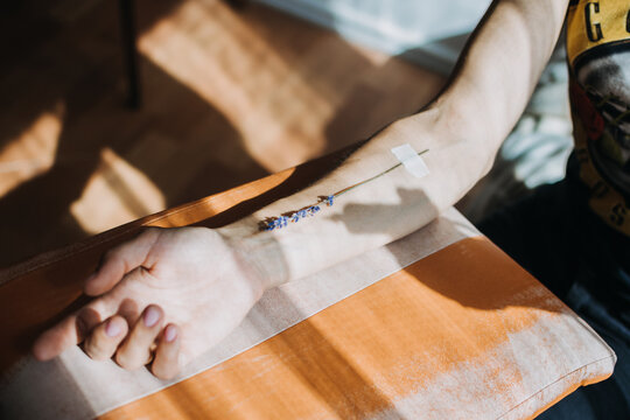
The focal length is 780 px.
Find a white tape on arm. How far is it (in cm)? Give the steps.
Pixel: (411, 160)
Opposite edges: (397, 147), (425, 175)
Apparent span = √((425 − 397)² + (175 − 147)²) = 40 px
True span ≈ 3.5 cm
Distance = focal length × true span / apparent span = 780 × 3.5 / 40 = 68.2 cm
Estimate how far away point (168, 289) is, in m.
0.576
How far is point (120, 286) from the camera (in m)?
0.566
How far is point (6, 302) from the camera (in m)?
0.570
